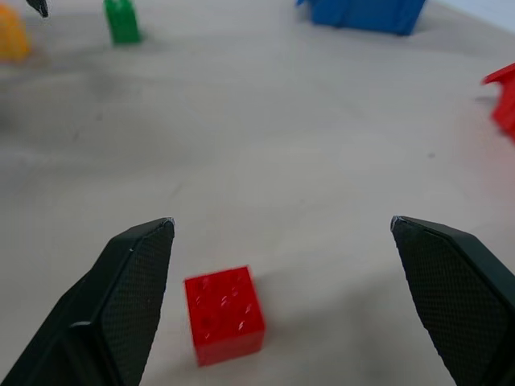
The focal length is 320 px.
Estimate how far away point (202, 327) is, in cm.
12.3
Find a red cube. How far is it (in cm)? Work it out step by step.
Pixel: (224, 314)
Opposite edges: (215, 272), (234, 358)
Apparent span = sqrt((234 - 215)^2 + (358 - 272)^2) = 88 px
Physical span: about 3.8 cm
Depth = focal length * physical span / apparent span = 320 * 3.8 / 88 = 13.8 cm
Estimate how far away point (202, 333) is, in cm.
12.2
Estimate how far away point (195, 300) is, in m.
0.130
